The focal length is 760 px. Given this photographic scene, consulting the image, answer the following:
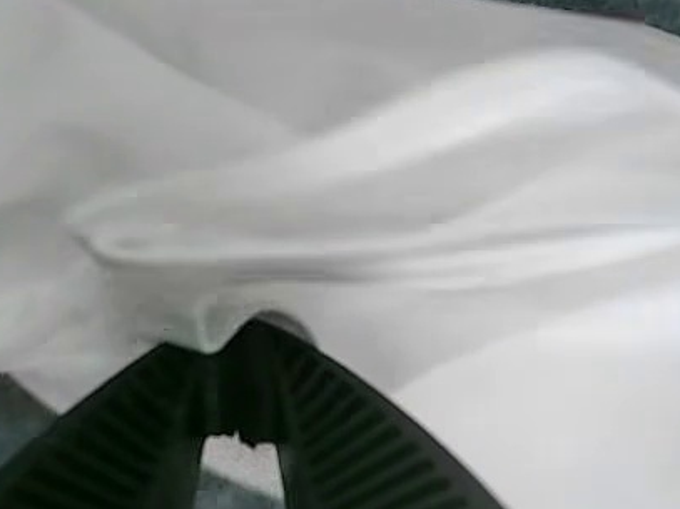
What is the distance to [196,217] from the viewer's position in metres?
0.13

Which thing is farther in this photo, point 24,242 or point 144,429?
point 24,242

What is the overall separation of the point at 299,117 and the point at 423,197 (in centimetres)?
2.6

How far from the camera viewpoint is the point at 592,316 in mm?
136

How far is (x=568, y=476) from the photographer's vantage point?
0.453ft

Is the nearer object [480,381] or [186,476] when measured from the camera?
[186,476]

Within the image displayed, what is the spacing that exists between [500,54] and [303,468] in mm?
82

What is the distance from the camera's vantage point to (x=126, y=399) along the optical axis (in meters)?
0.11

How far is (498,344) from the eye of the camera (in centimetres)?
13.7

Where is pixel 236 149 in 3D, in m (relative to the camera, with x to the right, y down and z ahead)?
(-0.019, -0.019, 0.135)

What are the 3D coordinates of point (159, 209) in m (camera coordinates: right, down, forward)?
(-0.032, -0.008, 0.134)

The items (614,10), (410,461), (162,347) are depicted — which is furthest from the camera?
(614,10)

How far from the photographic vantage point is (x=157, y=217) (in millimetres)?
134

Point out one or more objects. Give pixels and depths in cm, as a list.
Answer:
- white shirt (458, 181): 13.4 cm

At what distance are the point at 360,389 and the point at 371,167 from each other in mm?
42

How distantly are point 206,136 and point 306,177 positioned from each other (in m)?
0.02

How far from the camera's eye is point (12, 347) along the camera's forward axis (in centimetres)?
13.7

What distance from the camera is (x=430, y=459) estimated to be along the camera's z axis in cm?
9.6
